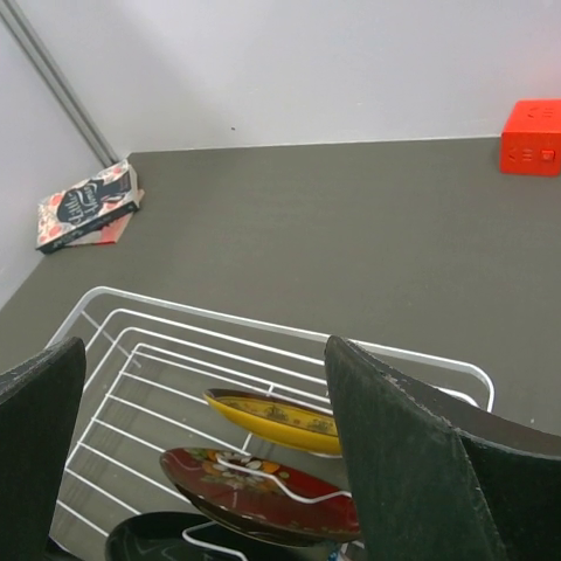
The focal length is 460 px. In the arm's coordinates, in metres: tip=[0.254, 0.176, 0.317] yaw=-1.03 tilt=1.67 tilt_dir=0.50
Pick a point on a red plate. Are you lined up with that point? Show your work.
Red plate: pixel (254, 499)
Going straight down, the gripper lands at: (329, 531)
Error right in the image ≈ -0.044 m
Error up in the image ≈ 0.023 m
Image right, in the arm's axes = (cos(yaw), sin(yaw)) = (cos(-1.03), sin(-1.03)) = (0.515, -0.857)
Image up, in the arm's axes = (-sin(yaw), cos(yaw)) = (0.857, 0.515)
Move = error right × image right + error up × image up = -0.044 × (0.515, -0.857) + 0.023 × (0.857, 0.515) = (-0.003, 0.050) m
Goal = tip + move = (0.254, 0.176) + (-0.003, 0.050) = (0.251, 0.226) m
Distance to move = √((-0.003)² + 0.050²) = 0.050 m
Lined up (within 0.02 m)? 0.050 ≥ 0.02, so no
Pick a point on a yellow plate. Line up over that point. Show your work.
Yellow plate: pixel (292, 426)
Going straight down, the gripper lands at: (329, 531)
Error right in the image ≈ -0.009 m
Error up in the image ≈ 0.060 m
Image right, in the arm's axes = (cos(yaw), sin(yaw)) = (cos(-1.03), sin(-1.03)) = (0.515, -0.857)
Image up, in the arm's axes = (-sin(yaw), cos(yaw)) = (0.857, 0.515)
Move = error right × image right + error up × image up = -0.009 × (0.515, -0.857) + 0.060 × (0.857, 0.515) = (0.047, 0.039) m
Goal = tip + move = (0.254, 0.176) + (0.047, 0.039) = (0.301, 0.215) m
Distance to move = √(0.047² + 0.039²) = 0.061 m
Lined up already (within 0.02 m)? 0.061 ≥ 0.02, so no
